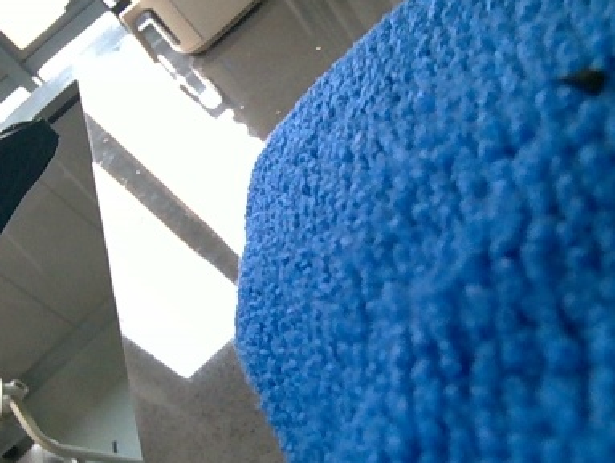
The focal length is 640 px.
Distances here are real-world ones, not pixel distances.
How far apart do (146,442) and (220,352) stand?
0.109 m

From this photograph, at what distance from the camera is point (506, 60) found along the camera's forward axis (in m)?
0.068

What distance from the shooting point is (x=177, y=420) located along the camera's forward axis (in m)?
0.612

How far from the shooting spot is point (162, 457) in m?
0.586

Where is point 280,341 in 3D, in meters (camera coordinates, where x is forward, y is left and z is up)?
(0.085, 0.004, -0.015)

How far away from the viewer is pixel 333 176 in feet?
0.272

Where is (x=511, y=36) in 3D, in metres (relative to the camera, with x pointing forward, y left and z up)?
(0.070, -0.022, 0.021)

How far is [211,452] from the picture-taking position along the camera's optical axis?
0.549 meters

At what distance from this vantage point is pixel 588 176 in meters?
0.052

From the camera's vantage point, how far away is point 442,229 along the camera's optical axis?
0.062 metres

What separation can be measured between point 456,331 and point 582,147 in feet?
0.064

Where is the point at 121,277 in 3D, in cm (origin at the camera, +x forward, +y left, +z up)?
(94.5, 26.2, -6.7)

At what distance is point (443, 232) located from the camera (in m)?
0.062

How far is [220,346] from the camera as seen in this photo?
65.7 cm

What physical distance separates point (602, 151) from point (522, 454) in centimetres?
2.6

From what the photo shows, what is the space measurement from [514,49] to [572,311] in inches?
1.25

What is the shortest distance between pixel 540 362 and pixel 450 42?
0.044m
